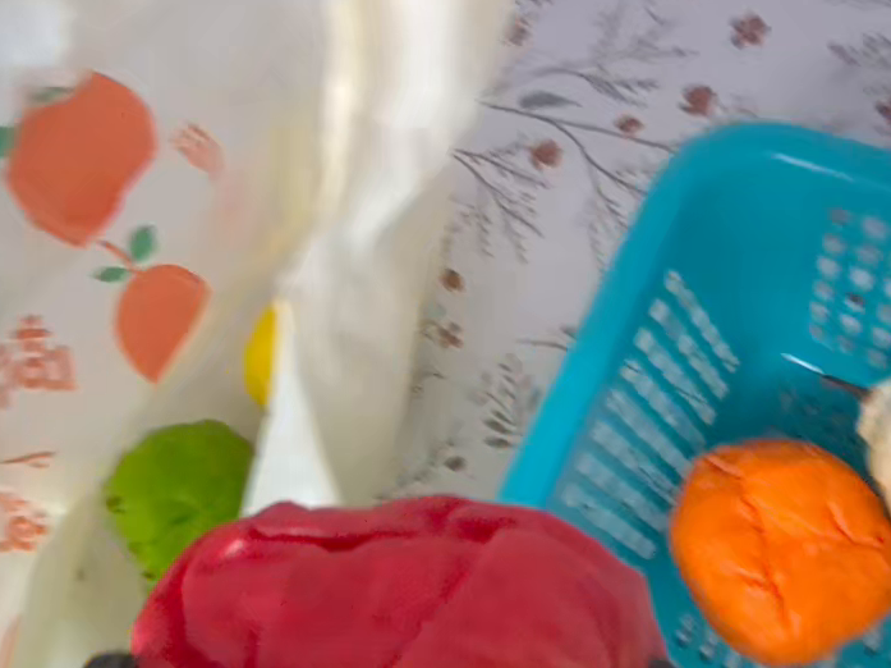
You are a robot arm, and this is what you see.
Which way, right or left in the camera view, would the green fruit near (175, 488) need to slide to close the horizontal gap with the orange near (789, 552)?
right
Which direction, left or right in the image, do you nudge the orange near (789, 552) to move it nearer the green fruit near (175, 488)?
left
